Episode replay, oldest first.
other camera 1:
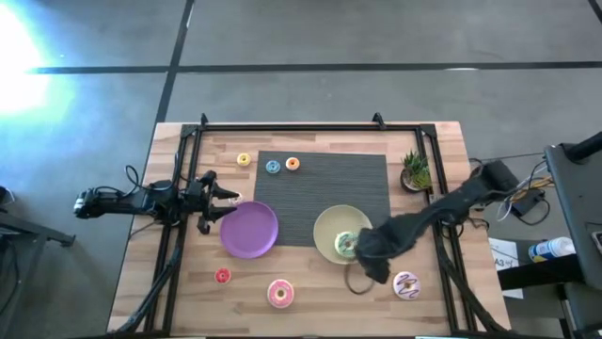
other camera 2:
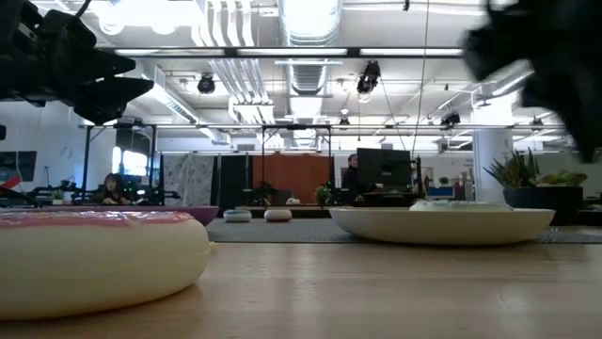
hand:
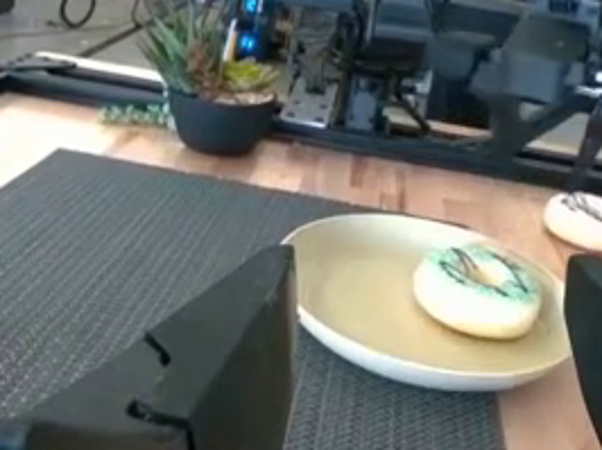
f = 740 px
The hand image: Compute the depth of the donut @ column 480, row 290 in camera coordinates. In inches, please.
About 17.2 in from the camera.
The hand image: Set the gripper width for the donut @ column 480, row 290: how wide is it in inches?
Around 3.0 in, I'd say.
